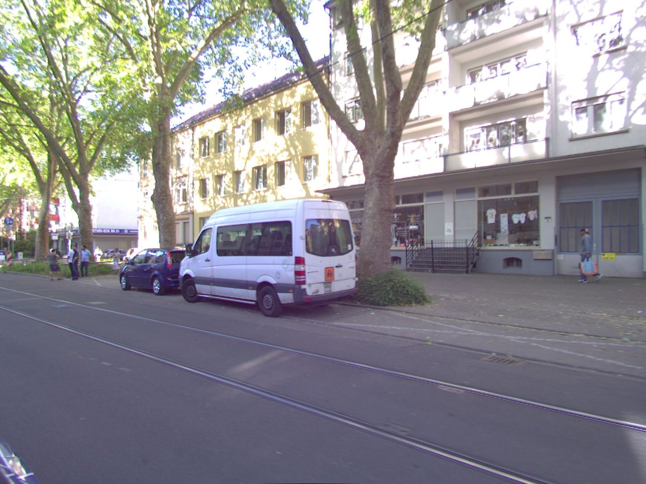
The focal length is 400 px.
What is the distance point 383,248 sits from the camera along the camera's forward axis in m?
10.6

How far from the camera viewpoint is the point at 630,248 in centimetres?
1568

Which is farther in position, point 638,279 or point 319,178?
point 319,178

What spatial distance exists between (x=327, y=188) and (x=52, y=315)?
18355 mm

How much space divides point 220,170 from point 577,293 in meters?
28.1

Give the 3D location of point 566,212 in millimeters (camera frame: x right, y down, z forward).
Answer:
(10153, -1198, 17105)

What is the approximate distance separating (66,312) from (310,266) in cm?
659

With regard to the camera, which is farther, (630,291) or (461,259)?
(461,259)

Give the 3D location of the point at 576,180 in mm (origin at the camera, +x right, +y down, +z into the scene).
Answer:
(10420, -2472, 16868)

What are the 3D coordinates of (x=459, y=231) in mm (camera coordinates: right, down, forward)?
(6686, -521, 19961)

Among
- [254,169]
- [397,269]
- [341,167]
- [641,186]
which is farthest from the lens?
[254,169]

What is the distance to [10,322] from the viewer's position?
860cm

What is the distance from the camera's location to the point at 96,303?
12.1 meters

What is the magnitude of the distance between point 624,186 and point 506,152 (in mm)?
4491

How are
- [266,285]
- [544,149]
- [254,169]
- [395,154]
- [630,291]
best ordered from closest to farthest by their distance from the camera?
[266,285]
[395,154]
[630,291]
[544,149]
[254,169]

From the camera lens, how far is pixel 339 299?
8957 mm

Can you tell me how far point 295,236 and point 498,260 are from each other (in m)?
13.3

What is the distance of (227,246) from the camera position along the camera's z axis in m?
10.3

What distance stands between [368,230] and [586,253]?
878cm

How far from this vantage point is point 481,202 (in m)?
19.3

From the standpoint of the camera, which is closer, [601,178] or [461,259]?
[601,178]

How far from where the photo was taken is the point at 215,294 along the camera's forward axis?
10.6m

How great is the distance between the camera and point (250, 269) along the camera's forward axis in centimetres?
947
